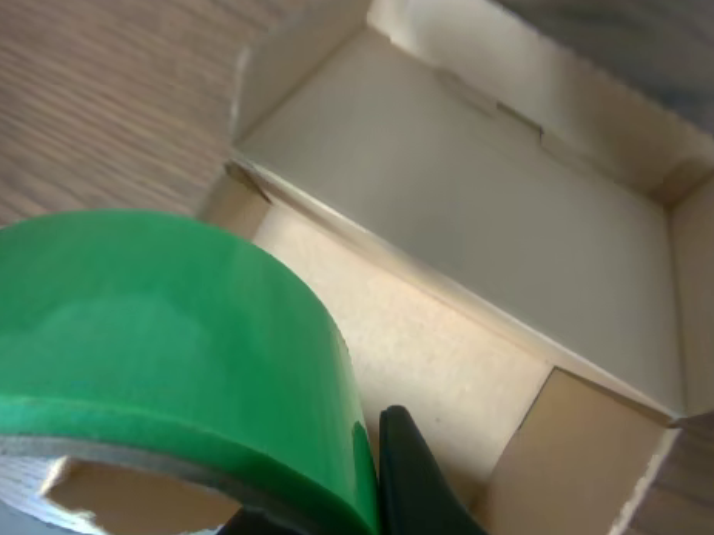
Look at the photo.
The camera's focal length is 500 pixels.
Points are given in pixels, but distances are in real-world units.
The distance from the point at column 631, row 185 to the point at column 518, row 239 is 10.4cm.
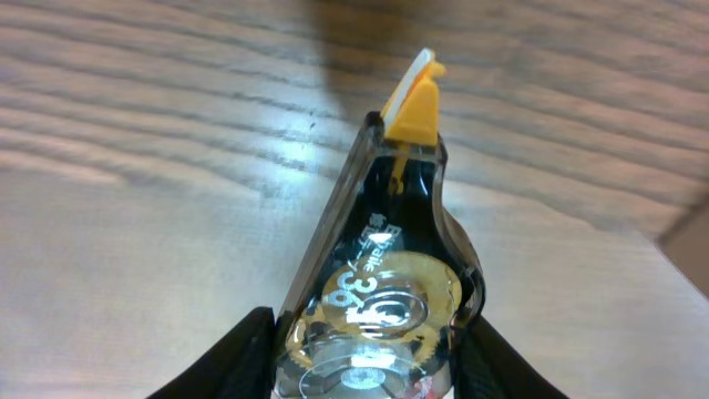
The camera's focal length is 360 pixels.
The distance from the point at column 575, row 136 to the point at column 28, row 261 is 27.7cm.
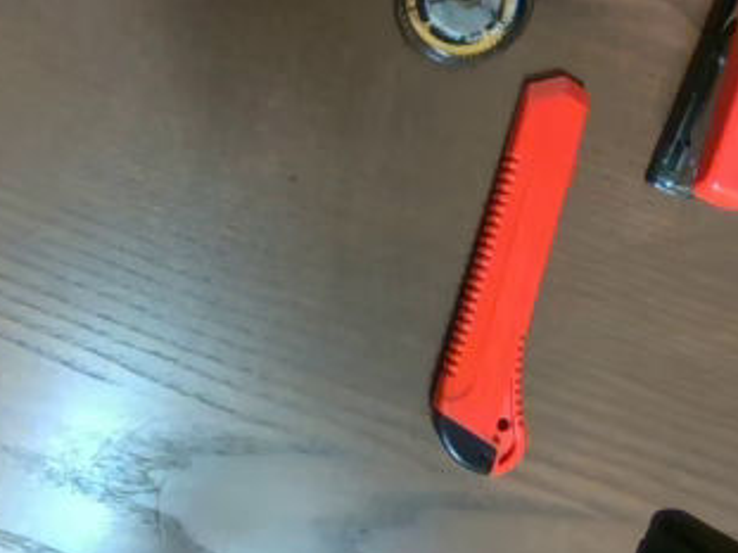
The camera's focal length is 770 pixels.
The distance from the point at column 411, row 392 to the point at column 53, row 202 is 15.2cm.
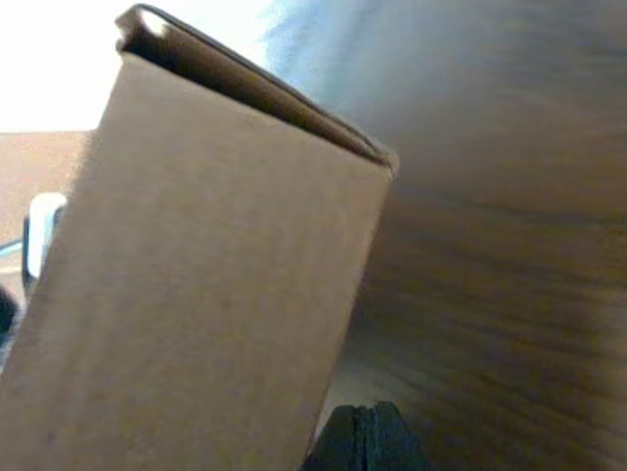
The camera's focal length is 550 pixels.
The distance from the point at column 218, row 128 to the point at column 106, row 383 is 3.8cm.
